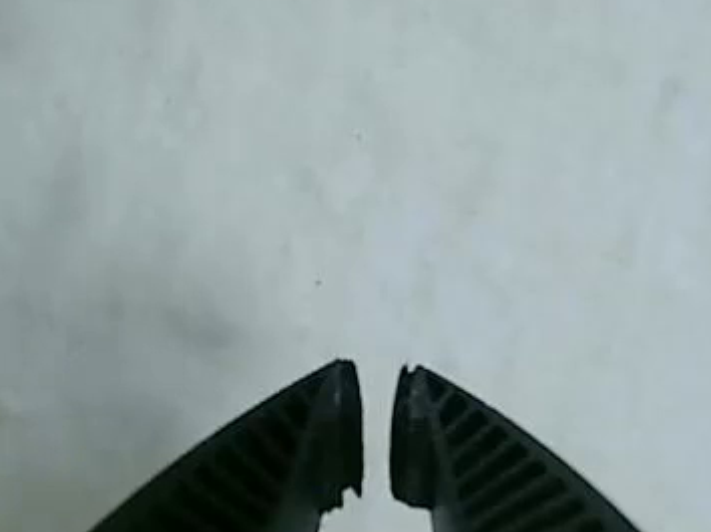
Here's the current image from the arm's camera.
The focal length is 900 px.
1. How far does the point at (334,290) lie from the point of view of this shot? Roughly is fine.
21cm.
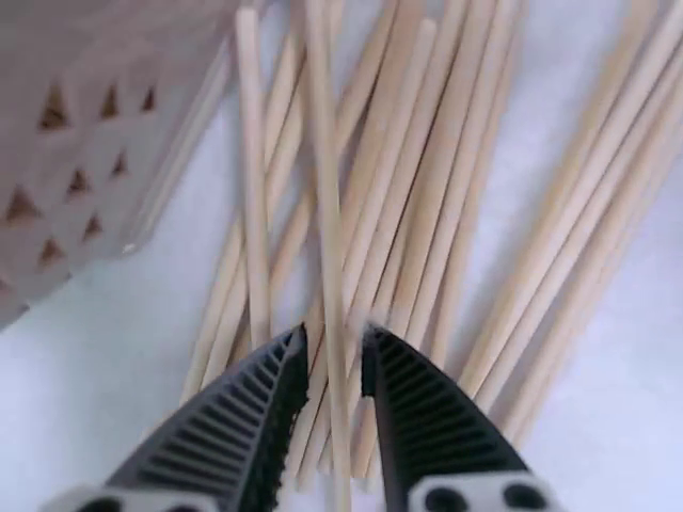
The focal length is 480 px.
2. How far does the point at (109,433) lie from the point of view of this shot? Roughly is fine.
17cm.
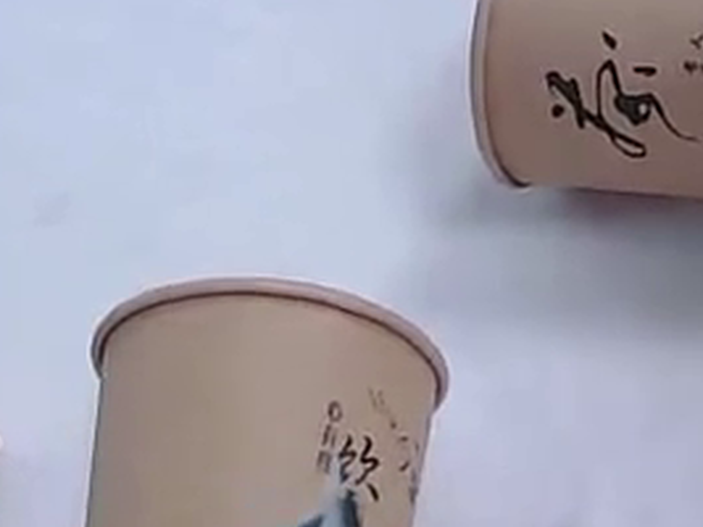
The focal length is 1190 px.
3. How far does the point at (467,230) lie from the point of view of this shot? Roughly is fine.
31cm.
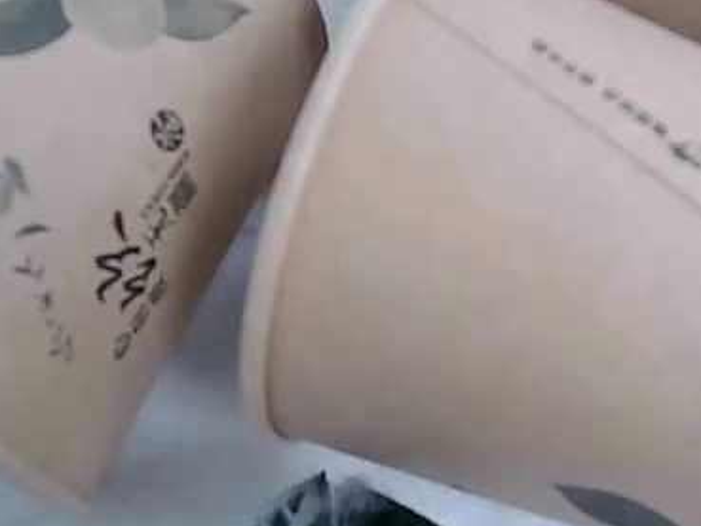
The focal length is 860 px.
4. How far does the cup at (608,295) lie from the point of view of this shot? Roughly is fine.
10cm.
